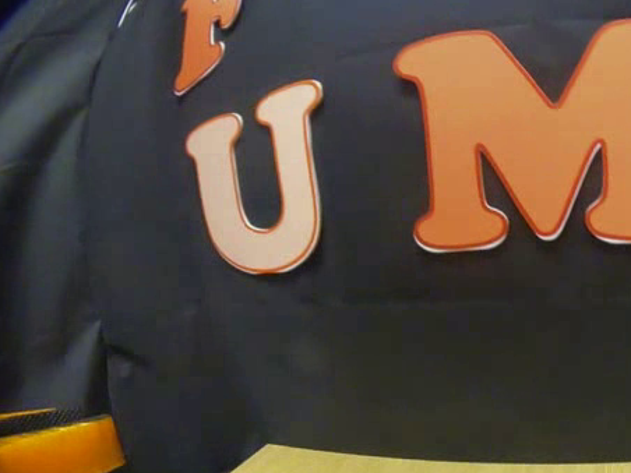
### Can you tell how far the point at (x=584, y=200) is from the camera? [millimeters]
433 mm or so.

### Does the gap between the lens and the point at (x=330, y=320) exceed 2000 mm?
nope

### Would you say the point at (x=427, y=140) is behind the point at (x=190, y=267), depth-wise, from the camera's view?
nope

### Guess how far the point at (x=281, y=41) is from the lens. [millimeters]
Somewhere near 619 mm.

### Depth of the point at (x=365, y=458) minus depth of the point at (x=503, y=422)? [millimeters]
The point at (x=365, y=458) is farther by 161 mm.

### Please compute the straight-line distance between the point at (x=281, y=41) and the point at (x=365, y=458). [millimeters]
Somewhere around 778 mm.

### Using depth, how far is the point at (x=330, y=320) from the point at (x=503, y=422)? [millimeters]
The distance is about 309 mm.

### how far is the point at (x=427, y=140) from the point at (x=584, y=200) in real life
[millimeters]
I'd say 203 mm.

